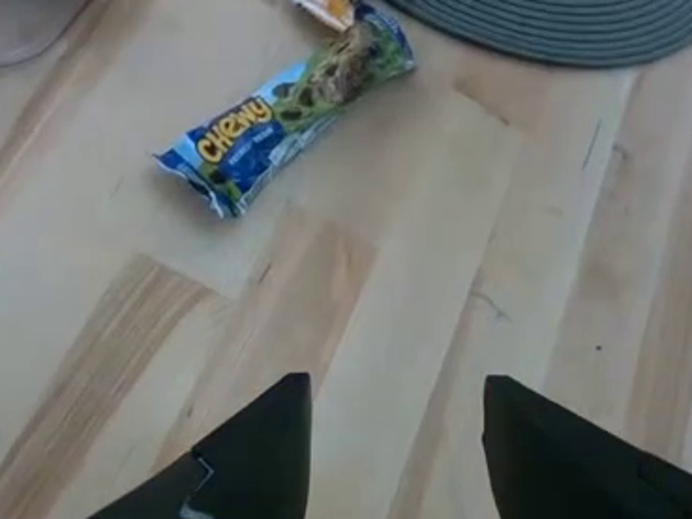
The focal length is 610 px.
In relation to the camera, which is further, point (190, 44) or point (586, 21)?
point (586, 21)

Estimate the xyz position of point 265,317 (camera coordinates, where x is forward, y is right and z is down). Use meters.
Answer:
(0.238, -0.032, 0.023)

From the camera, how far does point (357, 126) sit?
276 millimetres

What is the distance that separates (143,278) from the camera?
0.748 feet

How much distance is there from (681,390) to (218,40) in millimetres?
271

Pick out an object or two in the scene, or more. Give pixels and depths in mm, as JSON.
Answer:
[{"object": "blue bar", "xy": [284, 113], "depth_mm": 246}]

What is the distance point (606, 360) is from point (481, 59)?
0.160 metres

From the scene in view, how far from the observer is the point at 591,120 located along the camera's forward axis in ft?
1.054

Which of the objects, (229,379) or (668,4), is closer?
(229,379)

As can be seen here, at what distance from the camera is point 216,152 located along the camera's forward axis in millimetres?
235

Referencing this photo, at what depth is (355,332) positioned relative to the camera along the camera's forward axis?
247 millimetres

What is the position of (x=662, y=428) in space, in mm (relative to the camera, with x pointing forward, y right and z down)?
(281, 149, 80)

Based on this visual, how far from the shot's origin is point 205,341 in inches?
8.98

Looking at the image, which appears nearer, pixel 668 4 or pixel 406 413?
pixel 406 413

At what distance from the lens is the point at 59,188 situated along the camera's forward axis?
22.8 centimetres

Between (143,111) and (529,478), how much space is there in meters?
0.216

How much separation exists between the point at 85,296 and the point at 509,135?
207 millimetres

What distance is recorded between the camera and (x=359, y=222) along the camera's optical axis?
0.862ft
